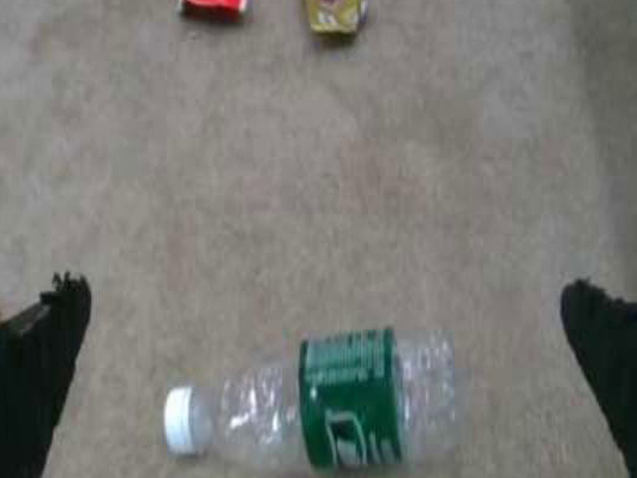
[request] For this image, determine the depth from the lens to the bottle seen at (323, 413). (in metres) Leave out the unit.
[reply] 0.319
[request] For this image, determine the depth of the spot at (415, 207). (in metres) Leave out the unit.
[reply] 0.495
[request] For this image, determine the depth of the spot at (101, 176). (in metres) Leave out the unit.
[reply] 0.542
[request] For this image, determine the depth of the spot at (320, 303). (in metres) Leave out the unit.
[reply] 0.439
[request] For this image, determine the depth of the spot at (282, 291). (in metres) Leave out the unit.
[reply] 0.449
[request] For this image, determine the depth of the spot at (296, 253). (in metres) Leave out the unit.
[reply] 0.472
